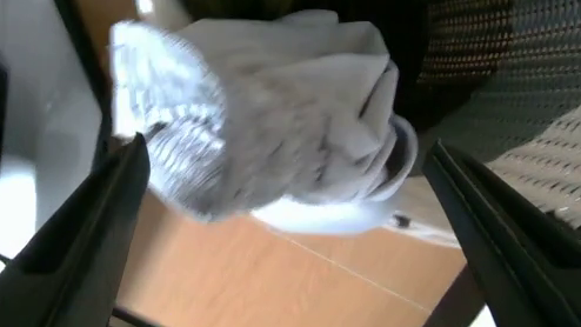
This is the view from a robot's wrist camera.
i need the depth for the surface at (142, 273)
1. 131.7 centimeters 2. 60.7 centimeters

2

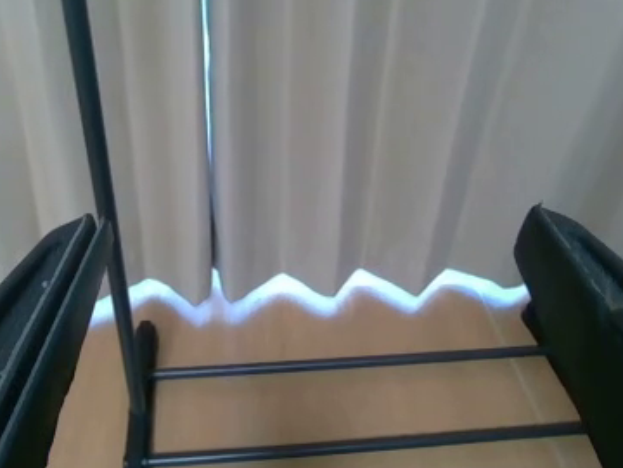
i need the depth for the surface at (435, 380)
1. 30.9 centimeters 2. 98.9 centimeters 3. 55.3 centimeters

2

